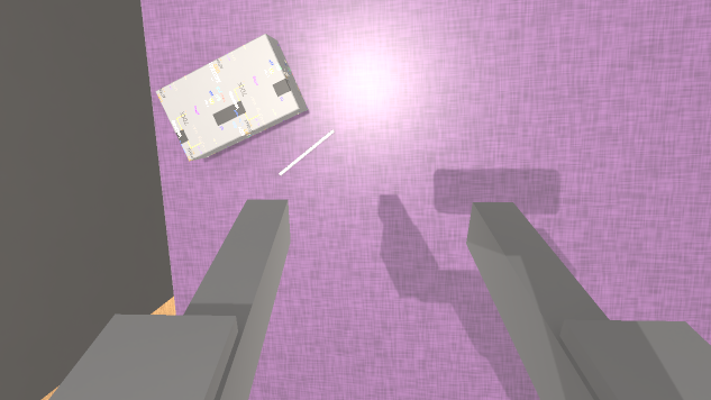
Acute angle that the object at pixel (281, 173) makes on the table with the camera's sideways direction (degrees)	39
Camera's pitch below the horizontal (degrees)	76
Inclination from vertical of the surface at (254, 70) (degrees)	90
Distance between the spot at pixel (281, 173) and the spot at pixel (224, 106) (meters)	0.087
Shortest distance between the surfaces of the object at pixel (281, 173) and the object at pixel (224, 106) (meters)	0.031
